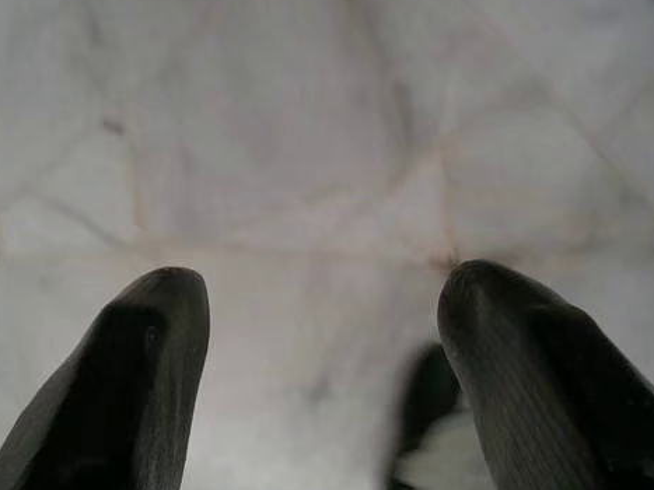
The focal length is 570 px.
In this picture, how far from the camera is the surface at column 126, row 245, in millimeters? 724 millimeters
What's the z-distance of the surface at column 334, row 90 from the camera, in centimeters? 73 centimeters
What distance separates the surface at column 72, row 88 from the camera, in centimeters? 78 centimeters
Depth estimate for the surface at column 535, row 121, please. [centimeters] 72 centimeters
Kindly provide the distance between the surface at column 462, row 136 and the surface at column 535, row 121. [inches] 4 inches
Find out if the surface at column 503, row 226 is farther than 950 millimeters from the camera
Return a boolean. false
